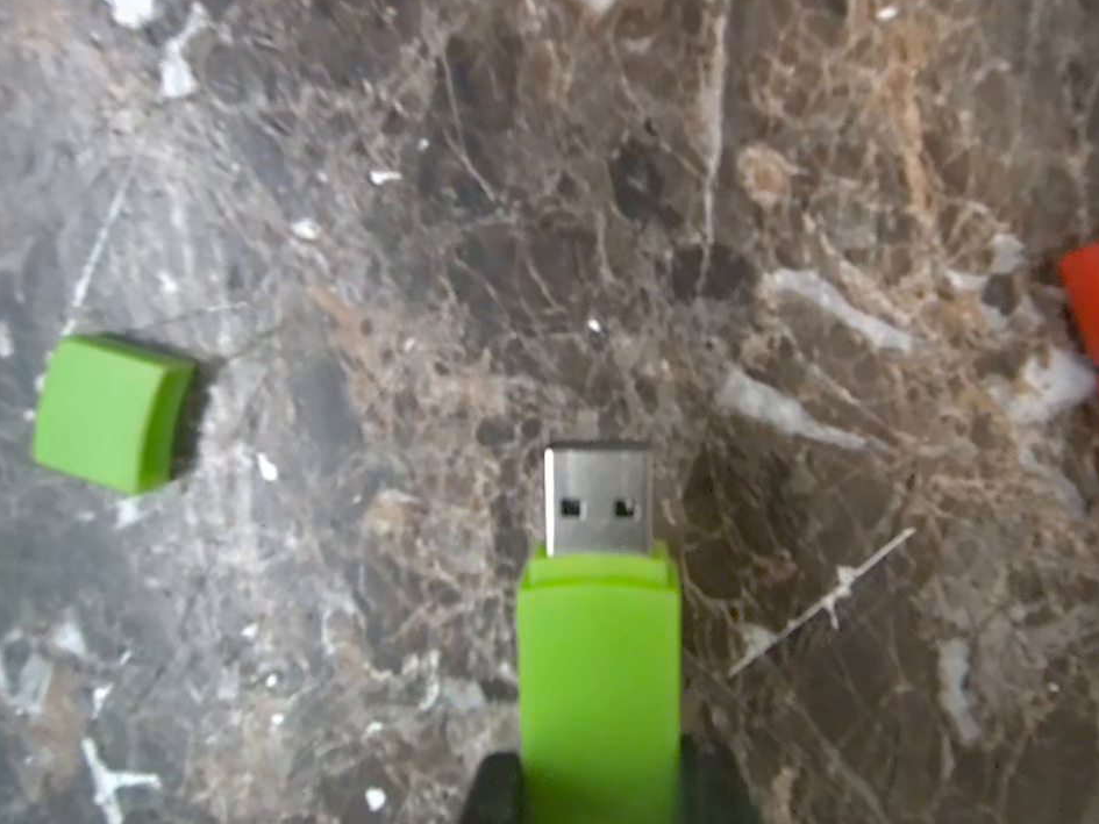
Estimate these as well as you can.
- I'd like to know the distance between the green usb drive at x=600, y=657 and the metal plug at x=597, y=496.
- about 1.7 centimeters
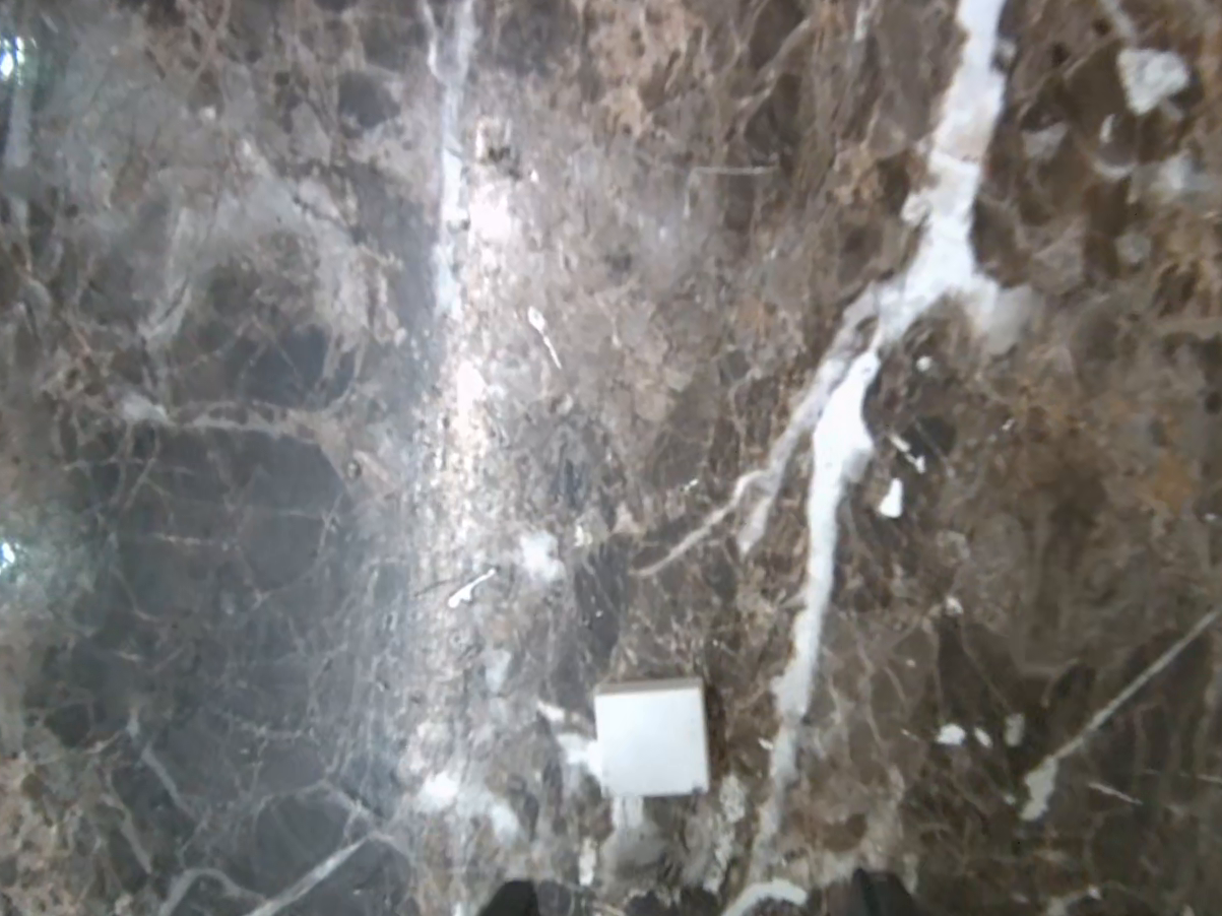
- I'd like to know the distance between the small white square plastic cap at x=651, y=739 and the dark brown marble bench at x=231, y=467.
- about 8.5 centimeters
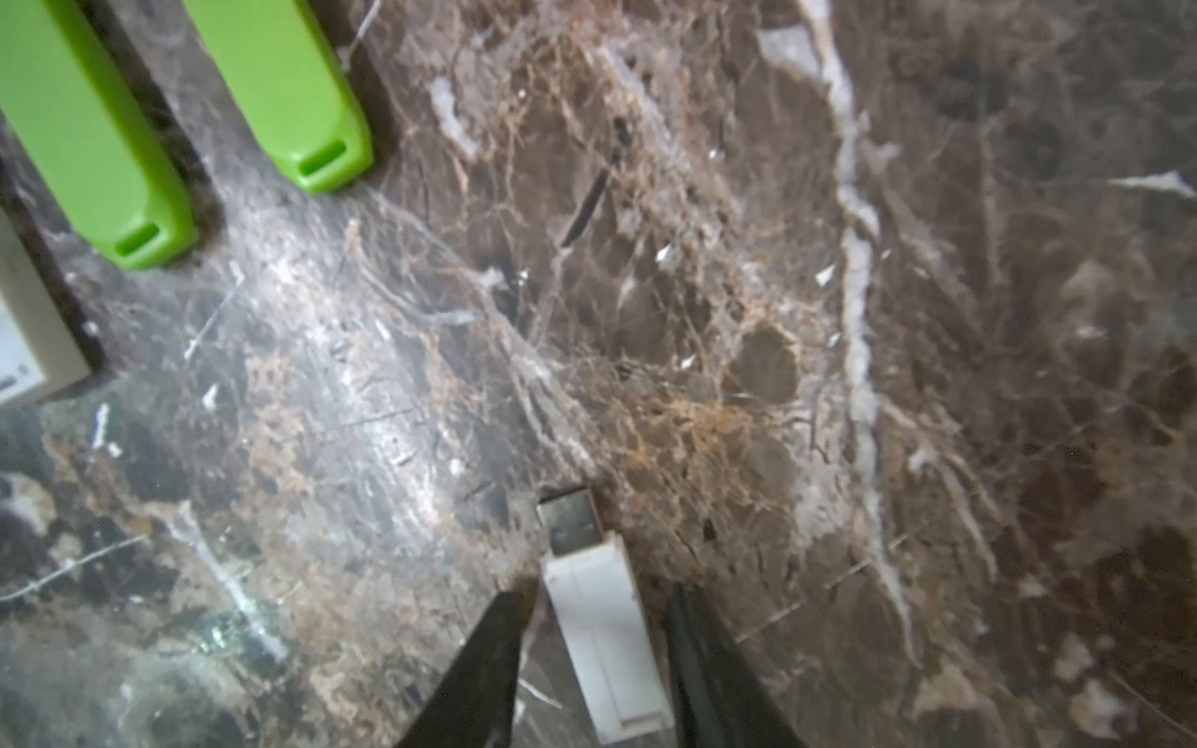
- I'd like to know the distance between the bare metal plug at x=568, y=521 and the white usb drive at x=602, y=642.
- about 2.5 centimeters
